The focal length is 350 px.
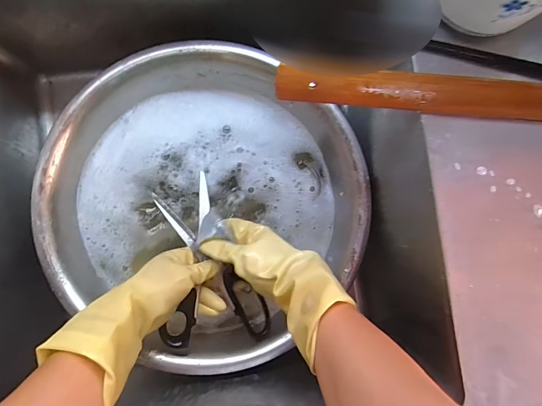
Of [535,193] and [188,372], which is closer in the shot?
[535,193]

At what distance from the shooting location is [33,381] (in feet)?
0.973

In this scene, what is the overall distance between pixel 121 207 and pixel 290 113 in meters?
0.295

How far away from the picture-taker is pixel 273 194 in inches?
21.82

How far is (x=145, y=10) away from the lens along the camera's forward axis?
18.29 inches

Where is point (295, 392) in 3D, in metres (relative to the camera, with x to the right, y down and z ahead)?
(0.029, 0.226, 0.418)

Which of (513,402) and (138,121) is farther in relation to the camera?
(138,121)

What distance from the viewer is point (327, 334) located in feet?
1.087

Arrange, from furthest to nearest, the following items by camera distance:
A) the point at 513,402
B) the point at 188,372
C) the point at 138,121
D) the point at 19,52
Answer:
the point at 19,52 → the point at 138,121 → the point at 188,372 → the point at 513,402

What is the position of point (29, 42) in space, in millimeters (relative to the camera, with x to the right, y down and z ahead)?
(-425, -283, 628)

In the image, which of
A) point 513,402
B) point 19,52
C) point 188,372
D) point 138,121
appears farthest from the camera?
point 19,52

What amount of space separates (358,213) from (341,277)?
91 millimetres

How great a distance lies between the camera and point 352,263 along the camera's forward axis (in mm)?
478

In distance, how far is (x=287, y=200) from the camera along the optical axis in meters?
0.547

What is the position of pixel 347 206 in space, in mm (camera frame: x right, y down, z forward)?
(112, 5, 514)

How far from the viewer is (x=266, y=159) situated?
55.5cm

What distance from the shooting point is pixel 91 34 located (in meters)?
0.502

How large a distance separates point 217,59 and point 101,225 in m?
0.293

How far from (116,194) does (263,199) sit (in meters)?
0.219

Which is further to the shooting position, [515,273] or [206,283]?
[206,283]

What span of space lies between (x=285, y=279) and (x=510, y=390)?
0.796 feet

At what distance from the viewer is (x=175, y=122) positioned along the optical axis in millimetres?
539

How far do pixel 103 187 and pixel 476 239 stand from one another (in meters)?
0.485
